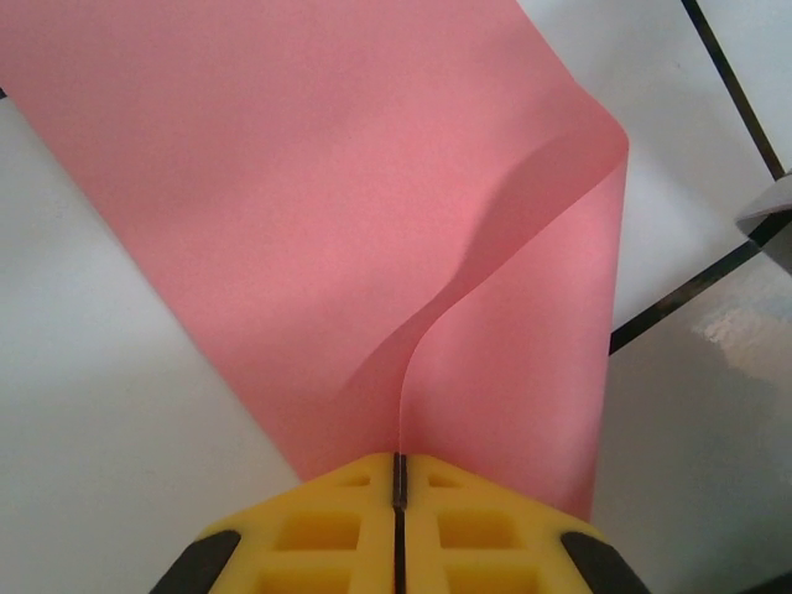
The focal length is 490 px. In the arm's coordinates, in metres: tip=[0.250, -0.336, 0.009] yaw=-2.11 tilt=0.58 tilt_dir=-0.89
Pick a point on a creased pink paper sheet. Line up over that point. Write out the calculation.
Creased pink paper sheet: pixel (364, 192)
Where the gripper would land: (398, 474)
Error right in the image ≈ -0.008 m
Error up in the image ≈ 0.056 m
Image right, in the arm's axes = (cos(yaw), sin(yaw)) = (cos(-2.11), sin(-2.11)) = (-0.513, -0.858)
Image up, in the arm's axes = (-sin(yaw), cos(yaw)) = (0.858, -0.513)
Move = error right * image right + error up * image up = -0.008 * (-0.513, -0.858) + 0.056 * (0.858, -0.513) = (0.052, -0.022) m
New position = tip + move = (0.250, -0.336) + (0.052, -0.022) = (0.302, -0.358) m
Length of the move = sqrt(0.052^2 + (-0.022)^2) = 0.056 m
Lined up before the move (within 0.02 m)? 0.056 >= 0.02, so no
